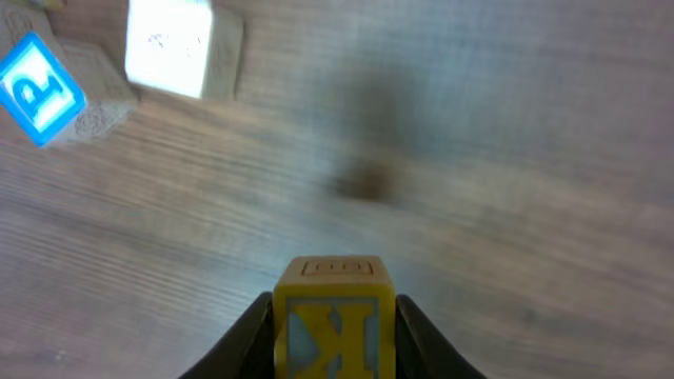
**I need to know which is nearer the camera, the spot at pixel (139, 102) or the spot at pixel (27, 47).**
the spot at pixel (27, 47)

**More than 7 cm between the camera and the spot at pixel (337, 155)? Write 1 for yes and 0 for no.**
1

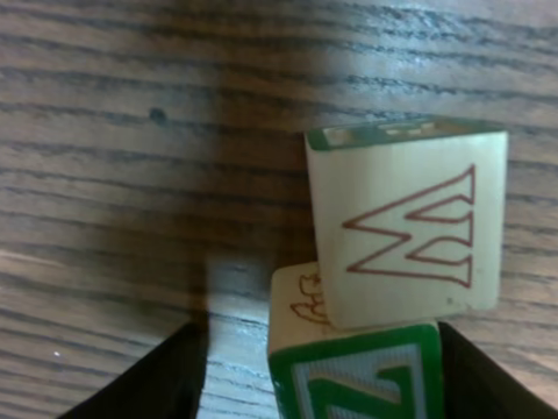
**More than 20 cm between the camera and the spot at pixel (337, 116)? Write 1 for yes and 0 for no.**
0

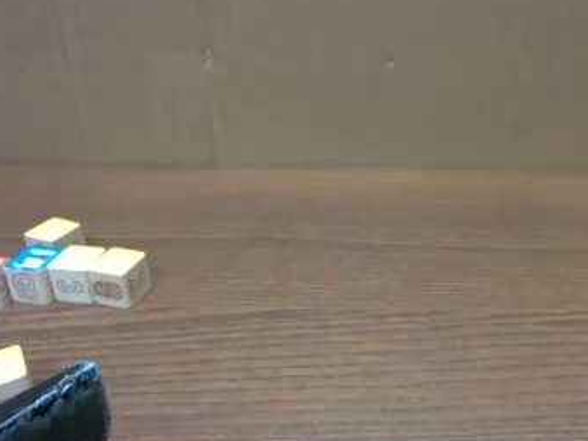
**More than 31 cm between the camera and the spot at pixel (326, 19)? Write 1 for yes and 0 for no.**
1

